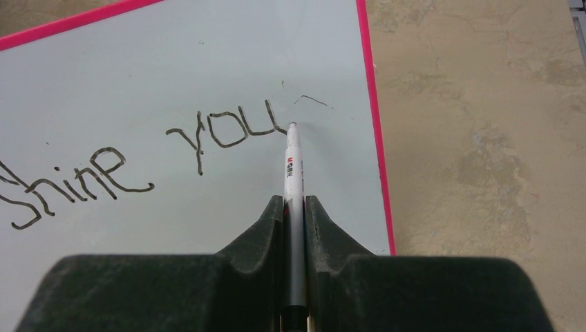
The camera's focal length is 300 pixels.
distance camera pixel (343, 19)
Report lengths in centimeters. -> That's 18.0 cm.
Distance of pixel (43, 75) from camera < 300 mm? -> yes
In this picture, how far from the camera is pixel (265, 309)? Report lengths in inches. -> 2.2 in or so.
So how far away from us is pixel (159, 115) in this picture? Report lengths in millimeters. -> Depth: 190 mm.
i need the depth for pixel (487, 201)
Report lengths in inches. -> About 14.3 in from the camera.
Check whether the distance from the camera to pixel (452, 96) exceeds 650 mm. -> no
